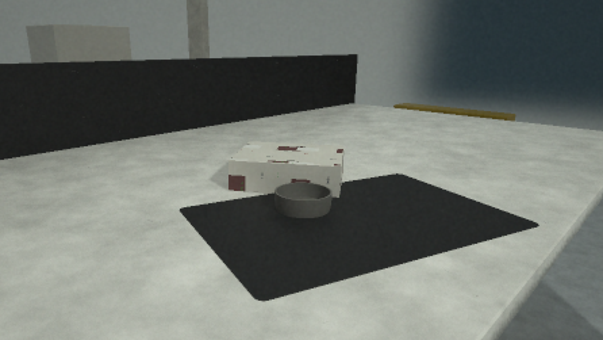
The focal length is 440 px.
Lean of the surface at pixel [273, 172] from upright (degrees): 0
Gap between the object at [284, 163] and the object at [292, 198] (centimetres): 1.2
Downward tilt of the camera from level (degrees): 16
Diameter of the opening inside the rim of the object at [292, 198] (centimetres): 6.5
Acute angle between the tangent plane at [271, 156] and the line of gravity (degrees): 89
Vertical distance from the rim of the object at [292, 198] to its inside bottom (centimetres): 1.8
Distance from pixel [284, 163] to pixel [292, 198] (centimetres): 4.8
